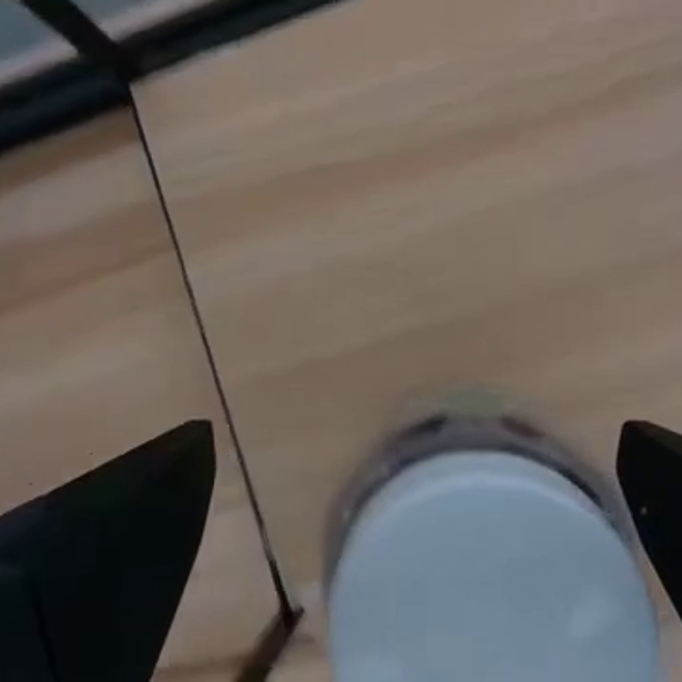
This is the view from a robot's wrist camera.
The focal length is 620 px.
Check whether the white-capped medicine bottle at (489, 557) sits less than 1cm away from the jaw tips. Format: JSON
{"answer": false}
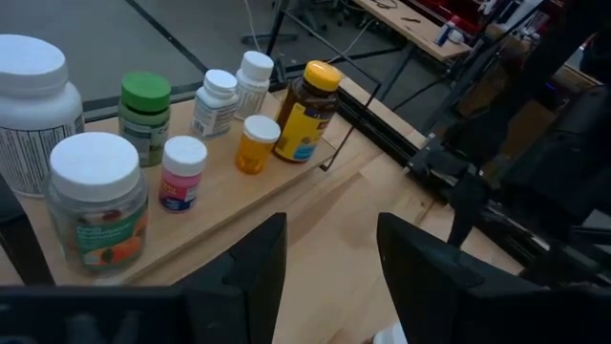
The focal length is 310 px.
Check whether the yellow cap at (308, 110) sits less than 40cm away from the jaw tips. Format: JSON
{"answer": true}
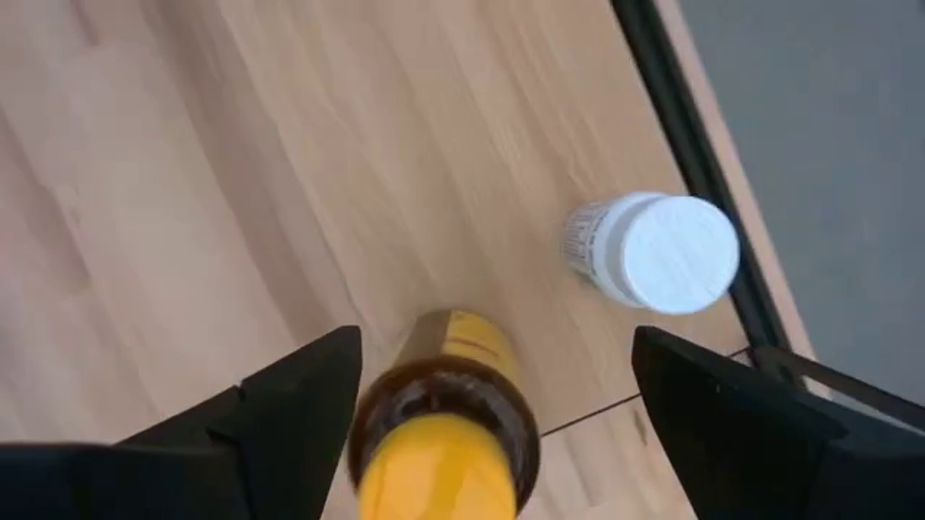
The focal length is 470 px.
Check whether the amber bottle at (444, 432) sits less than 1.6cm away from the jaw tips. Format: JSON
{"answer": false}
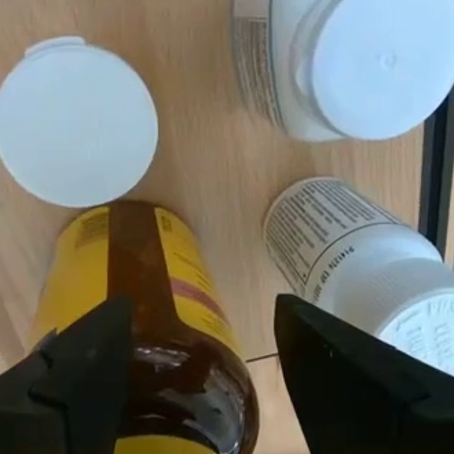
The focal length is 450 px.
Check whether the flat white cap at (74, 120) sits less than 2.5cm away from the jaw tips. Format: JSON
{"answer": false}
